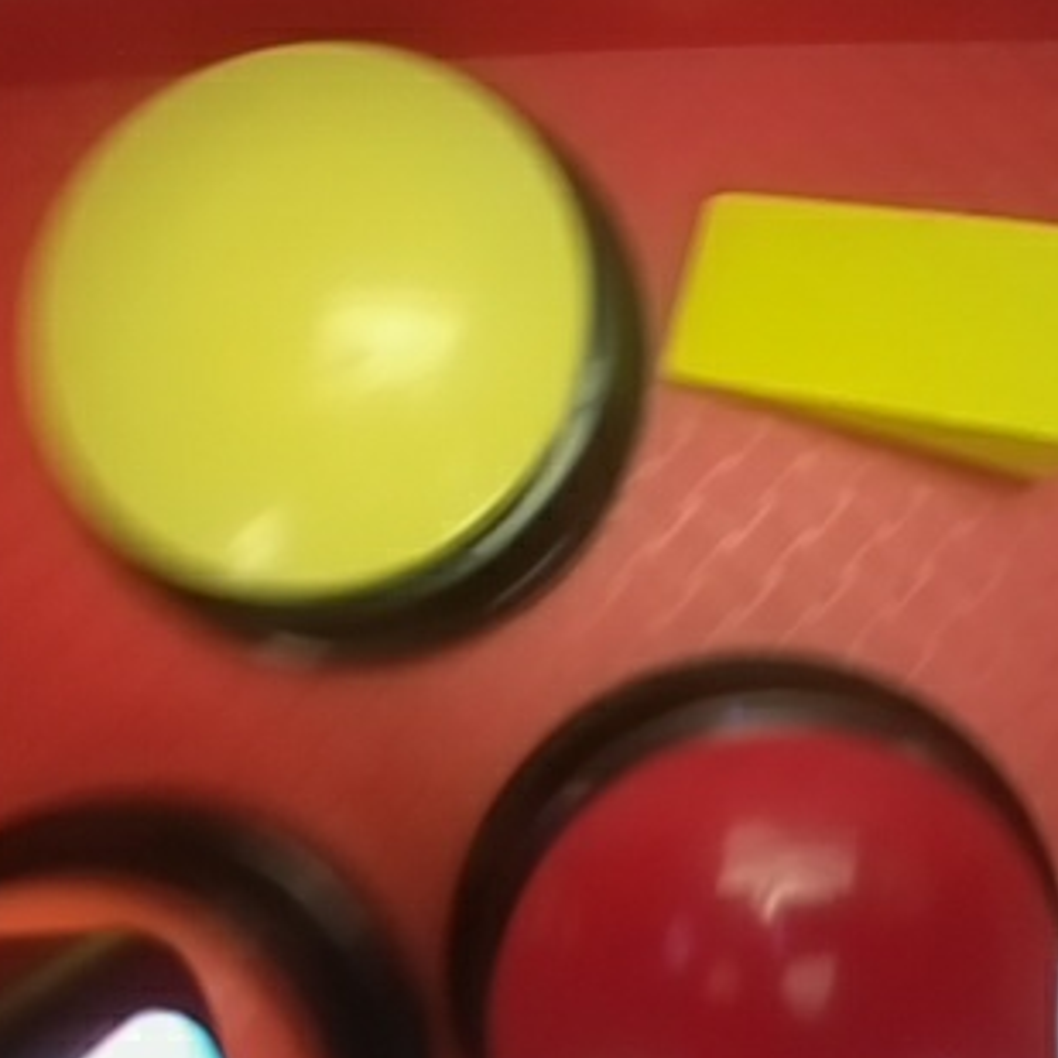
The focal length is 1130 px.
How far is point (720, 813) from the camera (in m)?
0.135
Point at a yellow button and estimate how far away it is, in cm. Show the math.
Pixel: (316, 268)
Endpoints: (29, 323), (590, 323)
Size in the image = 590 - 29 = 561 px
Real size: about 7.1 cm
Distance from the camera = focal length * real size / size in the image = 1130 * 7.1 / 561 = 14.3 cm
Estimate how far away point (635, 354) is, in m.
0.161
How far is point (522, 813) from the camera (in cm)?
14.7
